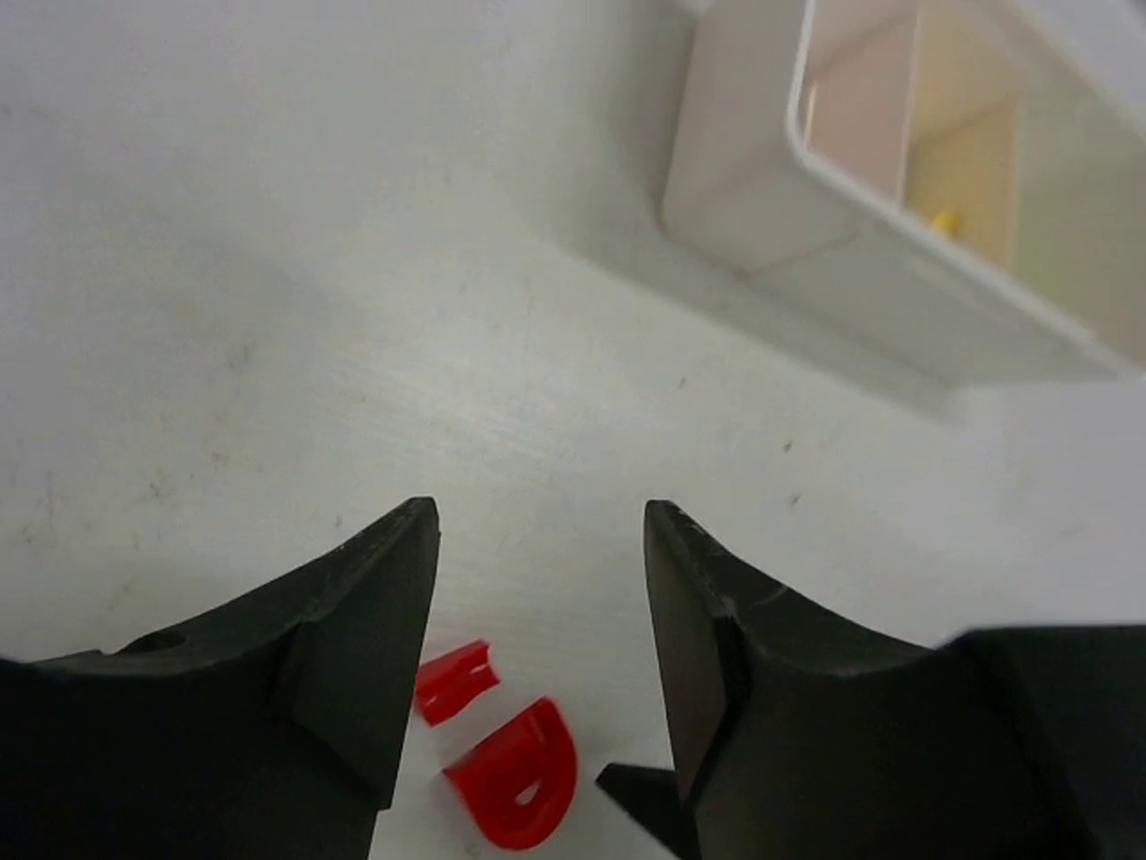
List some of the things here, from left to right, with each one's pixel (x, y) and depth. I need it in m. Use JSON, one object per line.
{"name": "red plastic object", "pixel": [446, 685], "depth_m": 0.245}
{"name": "red plastic object", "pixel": [518, 783], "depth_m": 0.252}
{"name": "white plastic bin", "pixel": [939, 183], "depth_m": 0.388}
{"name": "yellow object", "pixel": [948, 223], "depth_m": 0.368}

